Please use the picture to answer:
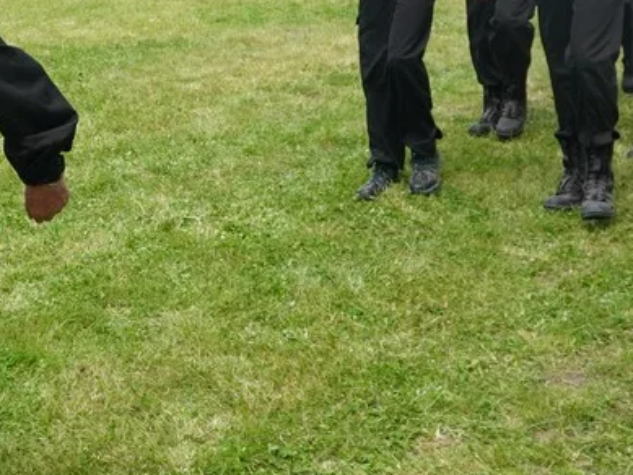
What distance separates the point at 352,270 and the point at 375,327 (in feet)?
2.21

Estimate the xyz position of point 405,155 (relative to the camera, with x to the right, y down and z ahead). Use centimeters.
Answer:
(49, -46, 779)

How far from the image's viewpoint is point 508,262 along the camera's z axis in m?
6.19

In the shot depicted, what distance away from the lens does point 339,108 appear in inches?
369

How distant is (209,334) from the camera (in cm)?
534

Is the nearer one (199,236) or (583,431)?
(583,431)

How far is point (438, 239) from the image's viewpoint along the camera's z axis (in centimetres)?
649

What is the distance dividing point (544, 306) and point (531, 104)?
13.1 feet

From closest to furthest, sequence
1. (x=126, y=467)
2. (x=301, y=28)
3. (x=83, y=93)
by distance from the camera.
(x=126, y=467) → (x=83, y=93) → (x=301, y=28)

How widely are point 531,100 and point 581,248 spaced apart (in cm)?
339

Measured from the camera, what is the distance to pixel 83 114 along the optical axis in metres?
9.24

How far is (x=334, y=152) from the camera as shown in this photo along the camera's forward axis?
26.7ft

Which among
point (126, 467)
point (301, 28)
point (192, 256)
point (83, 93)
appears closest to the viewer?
point (126, 467)

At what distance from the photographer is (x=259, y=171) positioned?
7755 millimetres

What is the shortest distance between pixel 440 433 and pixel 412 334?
0.84m

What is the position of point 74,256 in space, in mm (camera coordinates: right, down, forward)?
(-1118, 92, 6267)

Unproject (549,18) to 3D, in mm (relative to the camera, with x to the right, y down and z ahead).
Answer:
(1130, -1085, 6930)

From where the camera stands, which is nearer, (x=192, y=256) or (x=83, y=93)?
(x=192, y=256)

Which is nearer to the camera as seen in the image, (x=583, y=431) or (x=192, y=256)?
(x=583, y=431)

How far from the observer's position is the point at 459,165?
784 centimetres

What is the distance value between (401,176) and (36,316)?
2.60 metres

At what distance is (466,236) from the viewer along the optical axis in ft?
21.4

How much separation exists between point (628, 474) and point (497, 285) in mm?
1663
